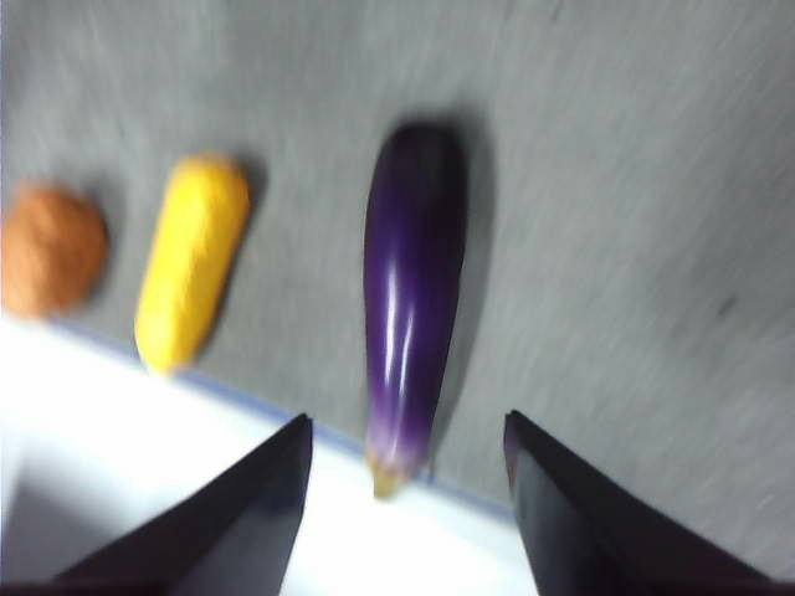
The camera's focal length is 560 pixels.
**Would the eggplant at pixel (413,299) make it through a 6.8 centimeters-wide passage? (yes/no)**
yes

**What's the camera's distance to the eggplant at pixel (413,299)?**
That's 25.6 centimeters.

